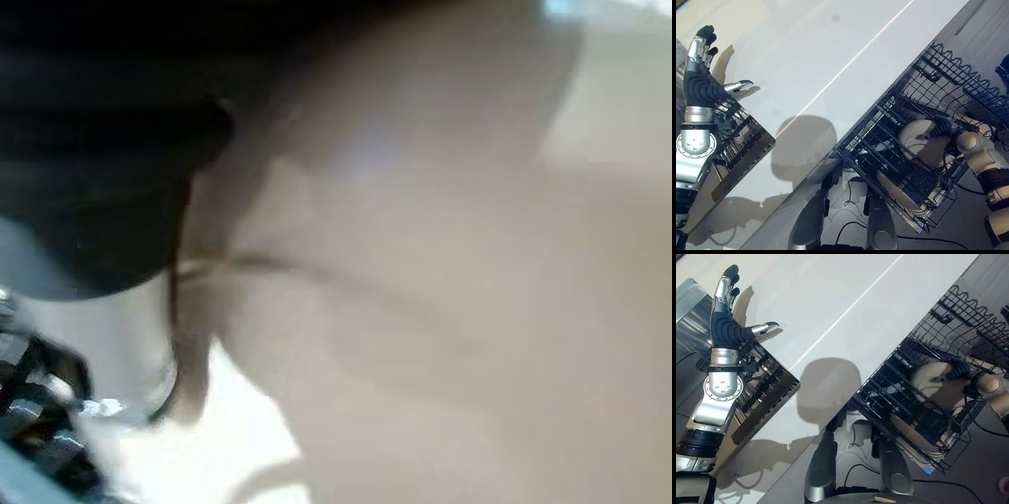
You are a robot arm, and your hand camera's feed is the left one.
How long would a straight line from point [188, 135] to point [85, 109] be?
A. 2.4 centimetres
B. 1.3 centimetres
A
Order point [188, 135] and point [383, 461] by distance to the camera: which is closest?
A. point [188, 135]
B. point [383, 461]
A
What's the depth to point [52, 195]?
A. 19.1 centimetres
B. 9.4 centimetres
B
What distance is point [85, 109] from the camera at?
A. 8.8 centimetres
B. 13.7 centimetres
A
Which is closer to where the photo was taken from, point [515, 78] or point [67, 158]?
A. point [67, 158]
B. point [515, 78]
A
